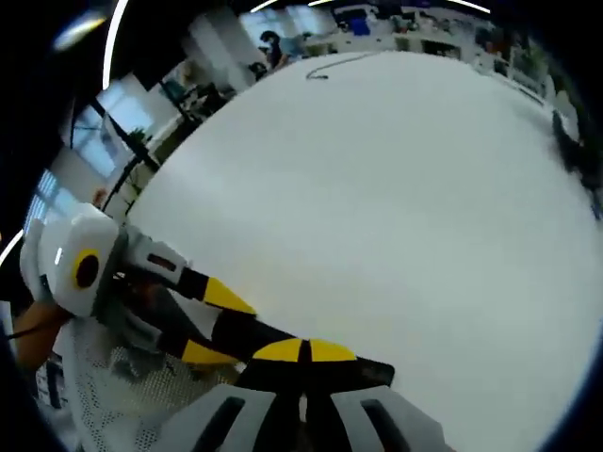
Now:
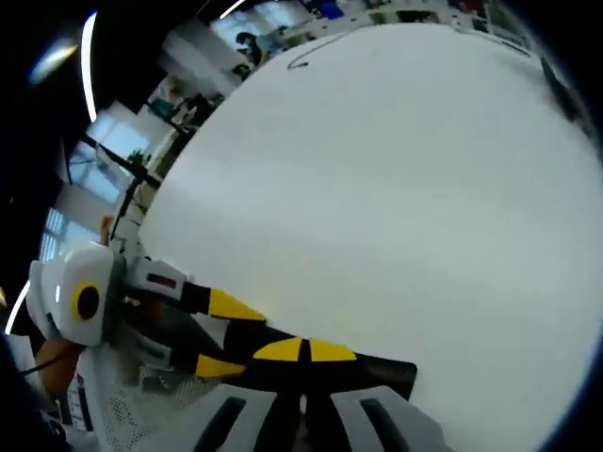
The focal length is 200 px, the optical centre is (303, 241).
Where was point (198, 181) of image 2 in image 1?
[200, 170]
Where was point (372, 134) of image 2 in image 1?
[378, 156]
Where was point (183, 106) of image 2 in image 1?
[193, 93]
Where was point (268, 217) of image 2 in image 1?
[268, 217]
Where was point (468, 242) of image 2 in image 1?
[451, 265]
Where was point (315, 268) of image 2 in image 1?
[309, 271]
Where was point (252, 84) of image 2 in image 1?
[266, 85]
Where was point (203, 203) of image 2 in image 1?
[202, 193]
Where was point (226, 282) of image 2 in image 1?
[218, 273]
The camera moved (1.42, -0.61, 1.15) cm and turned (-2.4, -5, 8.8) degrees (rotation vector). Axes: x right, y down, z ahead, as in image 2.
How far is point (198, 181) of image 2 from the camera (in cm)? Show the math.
Same point in image 1: (200, 170)
Lens distortion: too large to triangulate
Estimated depth ≈ 38.0 cm
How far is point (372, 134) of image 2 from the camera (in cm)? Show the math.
Same point in image 1: (378, 156)
Lens distortion: too large to triangulate
Estimated depth ≈ 18.9 cm
